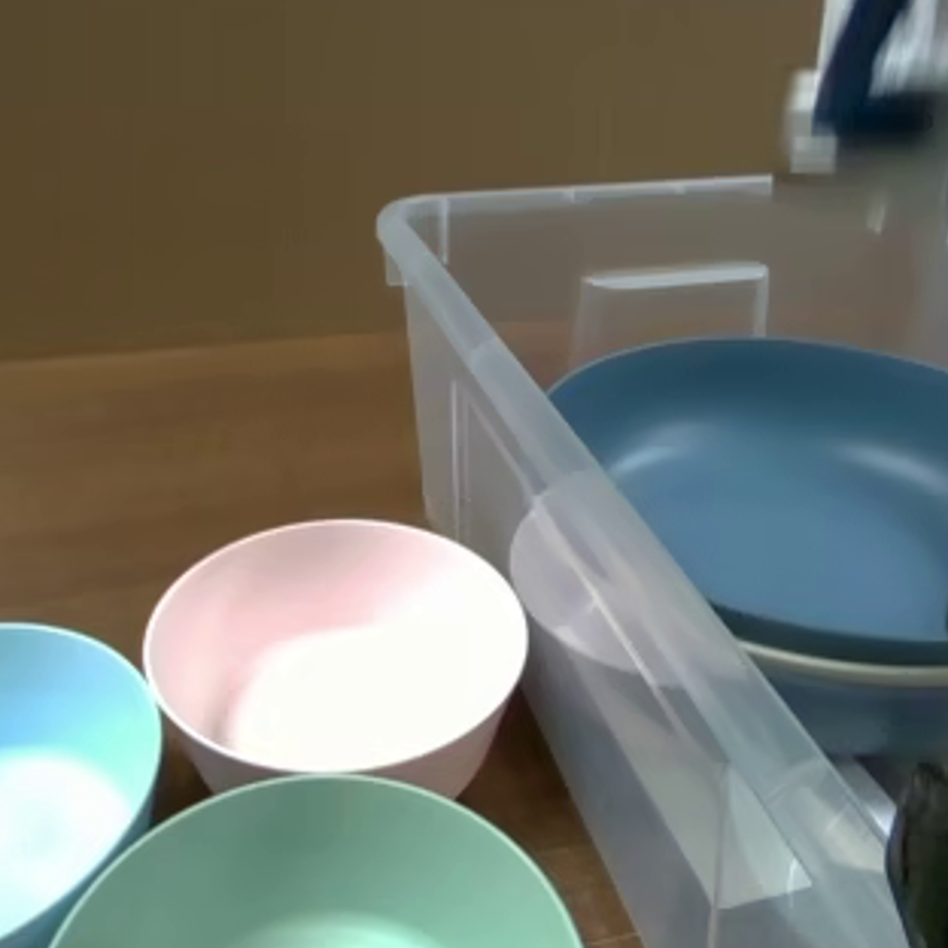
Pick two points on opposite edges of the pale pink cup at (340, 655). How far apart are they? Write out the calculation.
Actual size ≈ 11.7 cm
Endpoints: (144, 650), (524, 660)
Apparent size = √((524 - 144)² + (660 - 650)²) = 380 px
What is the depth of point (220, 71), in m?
0.53
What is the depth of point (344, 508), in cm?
45.3
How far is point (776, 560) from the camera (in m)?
0.38
